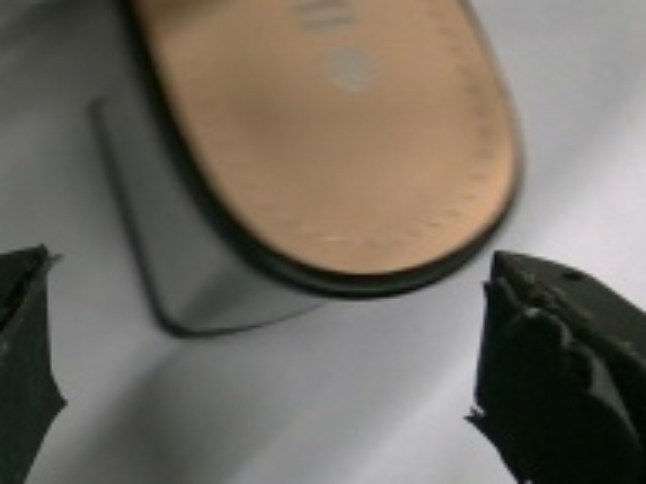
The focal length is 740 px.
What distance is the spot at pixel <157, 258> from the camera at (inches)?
5.6in
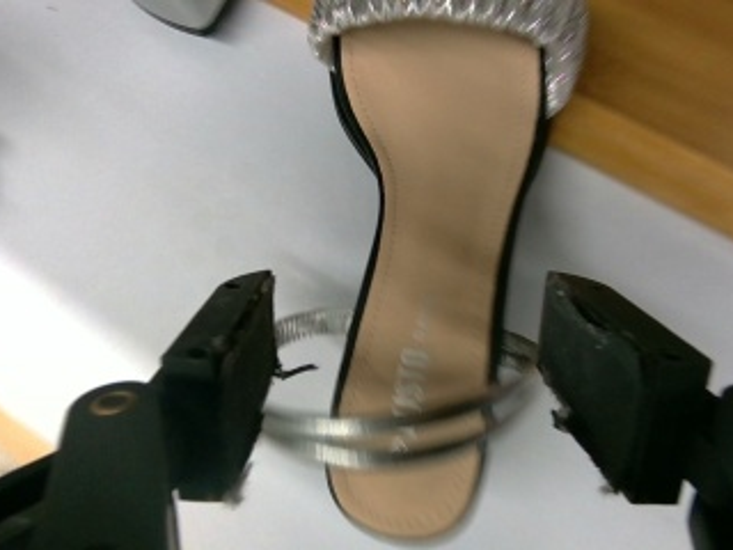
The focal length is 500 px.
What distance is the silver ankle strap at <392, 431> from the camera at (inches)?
5.9in
